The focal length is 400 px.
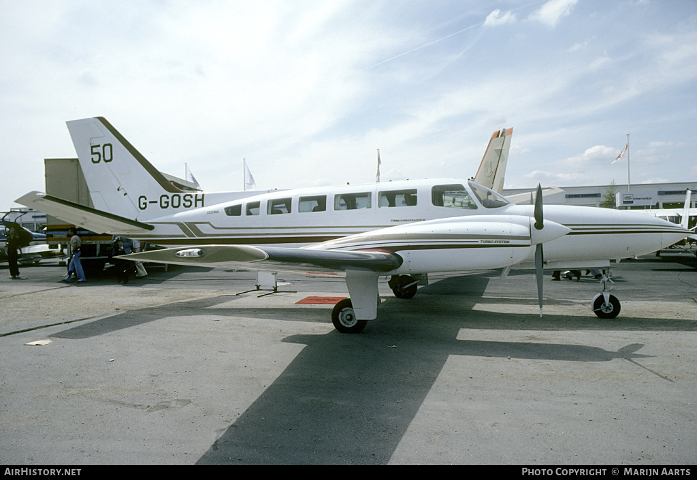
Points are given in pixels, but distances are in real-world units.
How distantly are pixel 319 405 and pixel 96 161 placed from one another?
34.5 ft

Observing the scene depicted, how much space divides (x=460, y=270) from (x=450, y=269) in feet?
0.58

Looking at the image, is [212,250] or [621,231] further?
[621,231]

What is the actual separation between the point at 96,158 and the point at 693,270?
72.7 ft

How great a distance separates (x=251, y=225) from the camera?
31.4 feet

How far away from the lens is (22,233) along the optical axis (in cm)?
2203

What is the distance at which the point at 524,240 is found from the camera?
661 centimetres

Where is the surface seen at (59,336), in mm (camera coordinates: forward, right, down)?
(6828, -4891, 1636)

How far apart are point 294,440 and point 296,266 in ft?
9.93

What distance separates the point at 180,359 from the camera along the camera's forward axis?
5633mm

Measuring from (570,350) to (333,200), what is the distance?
5.43 metres

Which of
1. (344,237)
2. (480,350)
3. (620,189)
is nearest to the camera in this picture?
(480,350)

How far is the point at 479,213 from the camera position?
8.07m

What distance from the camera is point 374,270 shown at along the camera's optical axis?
6.70 meters

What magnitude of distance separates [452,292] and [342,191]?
15.9 feet

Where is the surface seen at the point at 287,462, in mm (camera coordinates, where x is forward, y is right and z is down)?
(3105, -469, 1714)

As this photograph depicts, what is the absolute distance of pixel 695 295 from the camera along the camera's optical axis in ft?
34.4

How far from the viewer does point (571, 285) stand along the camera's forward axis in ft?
42.1

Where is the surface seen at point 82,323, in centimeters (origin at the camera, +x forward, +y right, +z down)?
(786, -518, 162)

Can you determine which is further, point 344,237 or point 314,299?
point 314,299

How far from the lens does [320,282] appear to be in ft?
47.3

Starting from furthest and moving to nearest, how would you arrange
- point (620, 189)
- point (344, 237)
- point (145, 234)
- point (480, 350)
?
point (620, 189) → point (145, 234) → point (344, 237) → point (480, 350)

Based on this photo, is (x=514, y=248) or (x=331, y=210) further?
(x=331, y=210)
